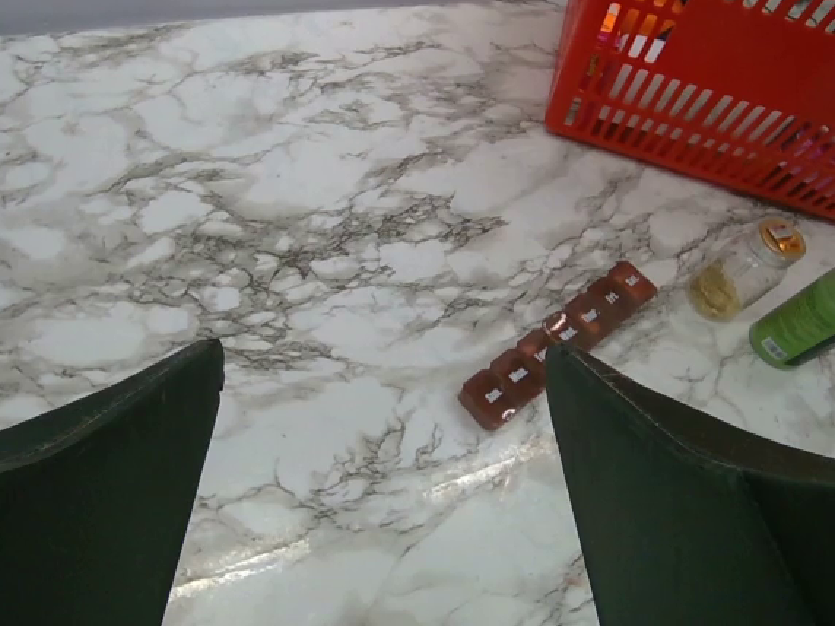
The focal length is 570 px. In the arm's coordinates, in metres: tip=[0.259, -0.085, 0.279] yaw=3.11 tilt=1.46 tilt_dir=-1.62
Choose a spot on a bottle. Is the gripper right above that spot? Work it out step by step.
Bottle: at (829, 311)
Where the gripper would land: (337, 535)
Error right in the picture ≈ 0.354 m
Error up in the picture ≈ 0.147 m
Picture right, in the arm's axes = (cos(yaw), sin(yaw)) = (cos(3.11), sin(3.11)) = (-1.000, 0.032)
Picture up, in the arm's axes = (-sin(yaw), cos(yaw)) = (-0.032, -1.000)
Move = error right × picture right + error up × picture up = 0.354 × (-1.000, 0.032) + 0.147 × (-0.032, -1.000) = (-0.359, -0.136) m
Goal = tip + move = (0.259, -0.085) + (-0.359, -0.136) = (-0.100, -0.221) m
Distance to move = √((-0.359)² + (-0.136)²) = 0.384 m
Lined up (within 0.02 m)? 0.384 ≥ 0.02, so no
